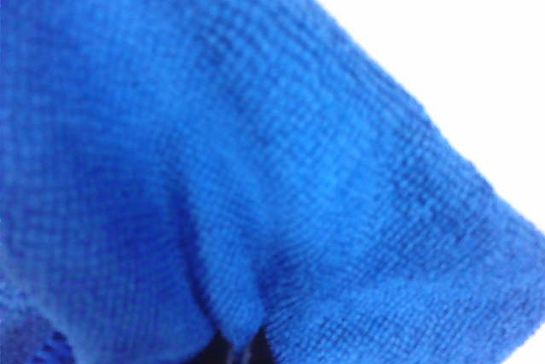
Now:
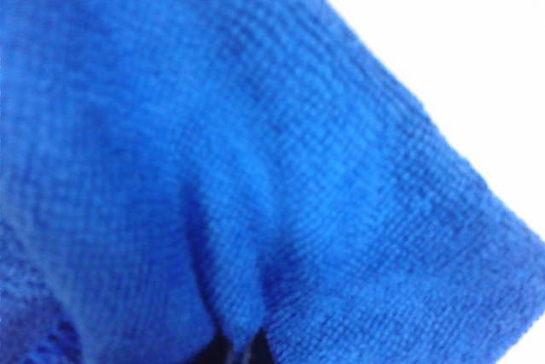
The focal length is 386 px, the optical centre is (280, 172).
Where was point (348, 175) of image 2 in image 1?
moved
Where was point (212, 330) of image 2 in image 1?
moved
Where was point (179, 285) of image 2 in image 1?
moved
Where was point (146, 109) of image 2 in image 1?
moved
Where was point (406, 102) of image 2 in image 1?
moved
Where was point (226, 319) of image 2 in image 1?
moved
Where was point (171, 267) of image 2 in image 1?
moved
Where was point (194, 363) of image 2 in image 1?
on the gripper
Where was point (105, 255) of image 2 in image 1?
moved
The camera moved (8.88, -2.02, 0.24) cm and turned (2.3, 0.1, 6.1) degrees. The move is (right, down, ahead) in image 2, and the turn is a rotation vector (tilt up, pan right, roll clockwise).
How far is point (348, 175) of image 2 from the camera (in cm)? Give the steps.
Match in image 1: it moved, so can't triangulate
Depth ≈ 8.3 cm
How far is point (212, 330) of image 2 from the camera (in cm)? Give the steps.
Match in image 1: it moved, so can't triangulate
Depth ≈ 8.7 cm
